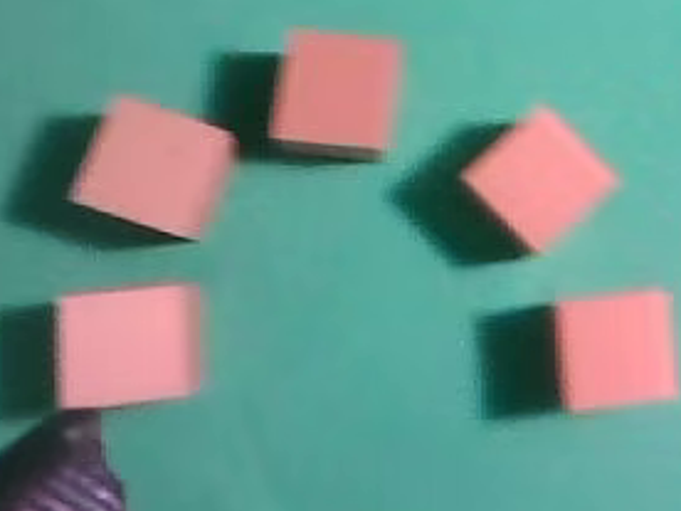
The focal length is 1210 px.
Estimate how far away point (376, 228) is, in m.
0.352
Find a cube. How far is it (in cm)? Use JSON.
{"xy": [156, 169], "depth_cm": 31.5}
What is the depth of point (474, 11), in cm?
36.6
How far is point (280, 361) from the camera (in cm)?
34.4
